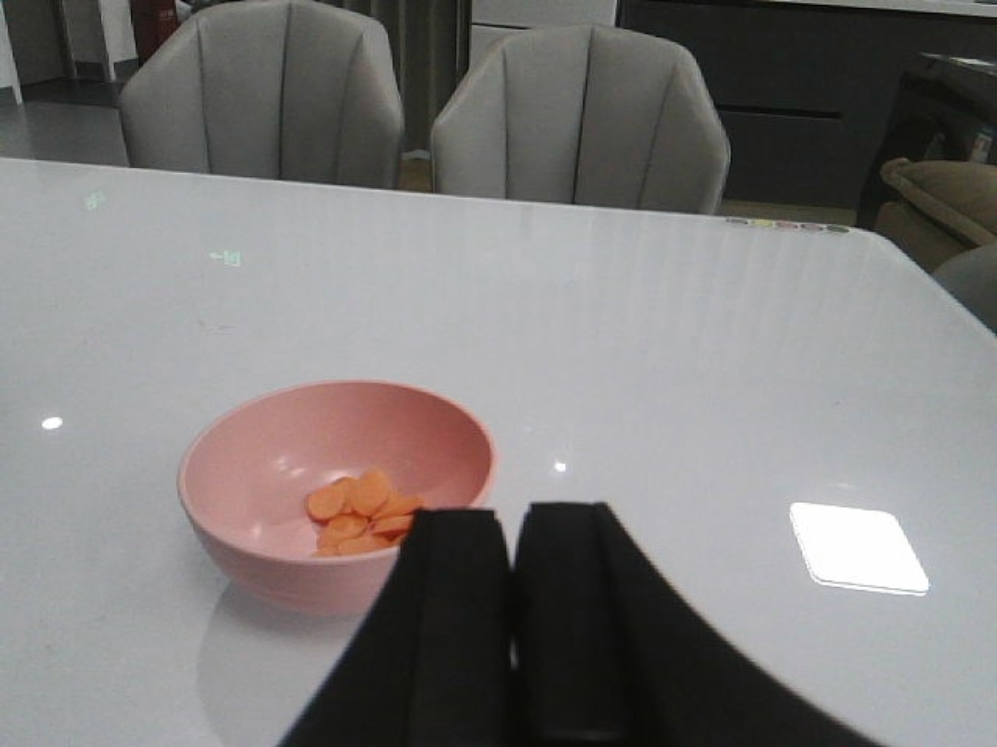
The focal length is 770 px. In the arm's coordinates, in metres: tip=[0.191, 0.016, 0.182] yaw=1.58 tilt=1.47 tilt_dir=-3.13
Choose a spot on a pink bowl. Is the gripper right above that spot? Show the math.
Pink bowl: pixel (251, 470)
Where the gripper would land: (513, 565)
Error right in the picture ≈ -0.120 m
Error up in the picture ≈ 0.213 m
Picture right, in the arm's axes = (cos(yaw), sin(yaw)) = (cos(1.58), sin(1.58)) = (-0.009, 1.000)
Picture up, in the arm's axes = (-sin(yaw), cos(yaw)) = (-1.000, -0.009)
Move = error right · picture right + error up · picture up = -0.120 · (-0.009, 1.000) + 0.213 · (-1.000, -0.009) = (-0.212, -0.122) m
Goal = tip + move = (0.191, 0.016) + (-0.212, -0.122) = (-0.021, -0.106) m
Distance to move = √((-0.212)² + (-0.122)²) = 0.245 m
Lined up (within 0.02 m)? 0.245 ≥ 0.02, so no
